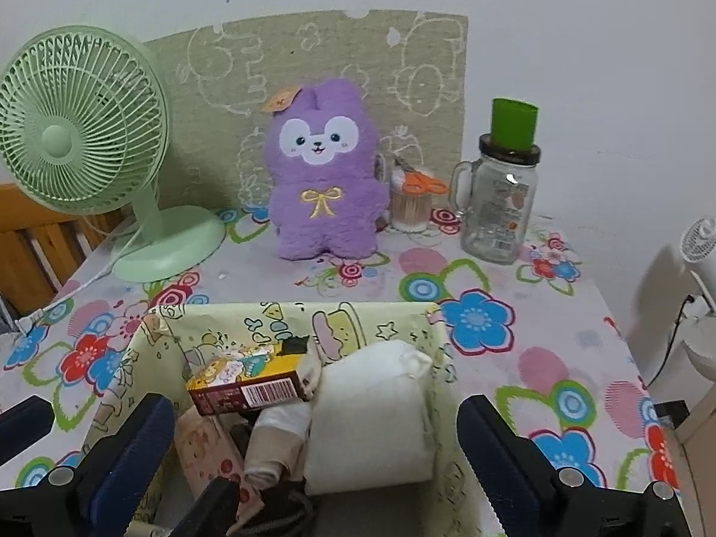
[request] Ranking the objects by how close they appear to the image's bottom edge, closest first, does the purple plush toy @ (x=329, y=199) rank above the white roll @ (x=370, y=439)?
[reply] no
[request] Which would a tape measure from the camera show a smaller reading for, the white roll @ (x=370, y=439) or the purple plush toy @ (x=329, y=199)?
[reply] the white roll
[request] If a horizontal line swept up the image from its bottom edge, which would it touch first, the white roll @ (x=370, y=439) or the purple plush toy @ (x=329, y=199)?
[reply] the white roll
